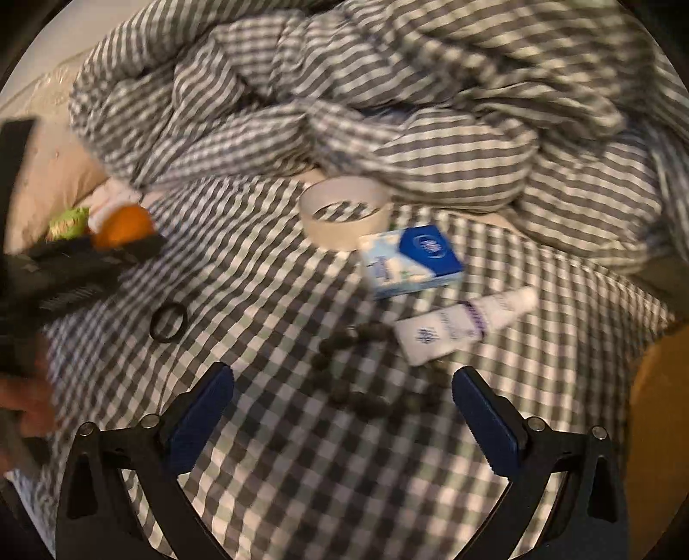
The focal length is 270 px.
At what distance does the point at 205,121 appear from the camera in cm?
28.1

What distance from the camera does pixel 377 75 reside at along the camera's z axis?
20.1 cm

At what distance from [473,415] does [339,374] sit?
0.091m

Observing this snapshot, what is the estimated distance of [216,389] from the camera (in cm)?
9.0

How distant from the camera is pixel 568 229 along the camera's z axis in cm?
19.5

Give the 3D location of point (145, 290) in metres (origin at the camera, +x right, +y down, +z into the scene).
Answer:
(-0.197, 0.002, 0.210)

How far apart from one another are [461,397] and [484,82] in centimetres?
24.9

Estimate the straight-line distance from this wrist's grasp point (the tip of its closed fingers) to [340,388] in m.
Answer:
0.033

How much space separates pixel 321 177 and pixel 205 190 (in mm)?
154

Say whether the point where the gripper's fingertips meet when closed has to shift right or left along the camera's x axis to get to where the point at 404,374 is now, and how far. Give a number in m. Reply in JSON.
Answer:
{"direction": "right", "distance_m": 0.037}

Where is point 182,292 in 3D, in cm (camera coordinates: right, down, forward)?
(-14.3, 0.3, 20.5)

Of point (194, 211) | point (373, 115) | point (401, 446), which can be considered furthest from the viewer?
point (194, 211)

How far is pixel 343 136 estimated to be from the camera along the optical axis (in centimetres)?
24.5

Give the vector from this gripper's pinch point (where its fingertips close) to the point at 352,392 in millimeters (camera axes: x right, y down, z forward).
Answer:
(4, 25, 21)

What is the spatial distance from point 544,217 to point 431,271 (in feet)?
0.520

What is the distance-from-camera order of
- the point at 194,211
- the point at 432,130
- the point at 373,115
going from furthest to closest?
1. the point at 194,211
2. the point at 373,115
3. the point at 432,130

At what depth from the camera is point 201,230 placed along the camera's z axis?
0.264 m

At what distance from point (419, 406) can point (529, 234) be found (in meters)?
0.214

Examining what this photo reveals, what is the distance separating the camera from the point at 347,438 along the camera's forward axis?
5.21 inches

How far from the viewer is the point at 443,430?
0.434 ft

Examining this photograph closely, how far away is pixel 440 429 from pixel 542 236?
0.719 feet

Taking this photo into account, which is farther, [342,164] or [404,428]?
[342,164]

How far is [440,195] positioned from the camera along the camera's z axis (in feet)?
0.772

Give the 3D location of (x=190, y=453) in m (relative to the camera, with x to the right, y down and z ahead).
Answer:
(-0.051, 0.054, 0.065)

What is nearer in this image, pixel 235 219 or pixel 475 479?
pixel 475 479

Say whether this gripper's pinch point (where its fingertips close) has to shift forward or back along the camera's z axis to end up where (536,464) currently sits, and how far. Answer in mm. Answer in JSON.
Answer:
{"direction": "back", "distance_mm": 82}

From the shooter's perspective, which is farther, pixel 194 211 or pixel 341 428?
pixel 194 211
